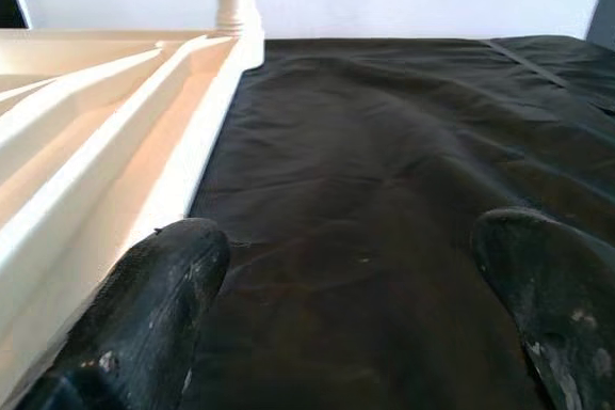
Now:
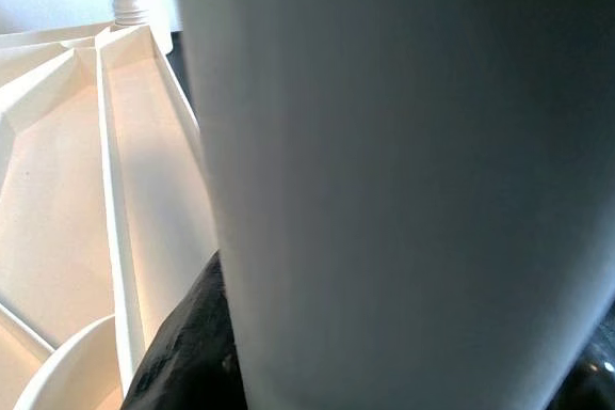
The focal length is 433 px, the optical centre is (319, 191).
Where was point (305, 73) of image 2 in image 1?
out of view
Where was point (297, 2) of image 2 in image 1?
out of view
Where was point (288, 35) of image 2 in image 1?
out of view
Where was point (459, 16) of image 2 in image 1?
out of view
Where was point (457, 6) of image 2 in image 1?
out of view
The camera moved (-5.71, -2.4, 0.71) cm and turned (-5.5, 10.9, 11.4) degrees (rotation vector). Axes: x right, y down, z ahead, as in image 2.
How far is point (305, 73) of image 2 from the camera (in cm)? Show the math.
Match in image 1: out of view, so can't triangulate
Depth: about 4.5 cm
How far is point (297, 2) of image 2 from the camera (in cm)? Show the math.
Match in image 1: out of view, so can't triangulate
Depth: about 4.2 cm
